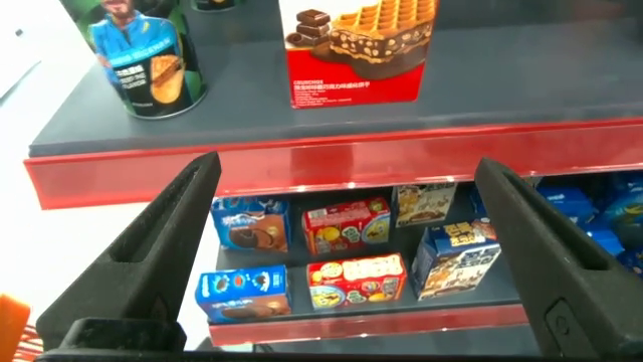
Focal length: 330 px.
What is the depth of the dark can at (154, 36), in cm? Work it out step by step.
Real size ≈ 6.2 cm
Edge pixels: (104, 67), (184, 19)
Apparent size = √((184 − 104)² + (67 − 19)²) = 93 px
Depth = focal length × real size ÷ apparent size = 330 × 6.2 ÷ 93 = 22.0 cm
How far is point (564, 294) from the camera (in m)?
0.078
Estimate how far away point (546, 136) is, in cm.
23.3
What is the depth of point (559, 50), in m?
0.291
